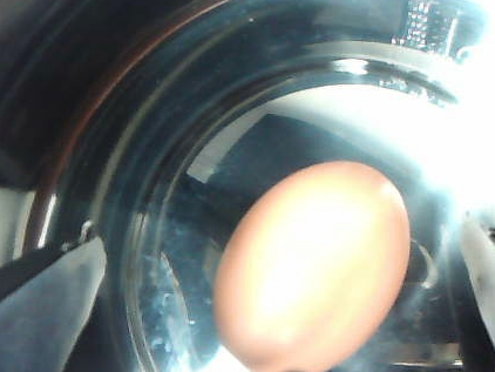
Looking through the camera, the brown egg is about 5 inches away.
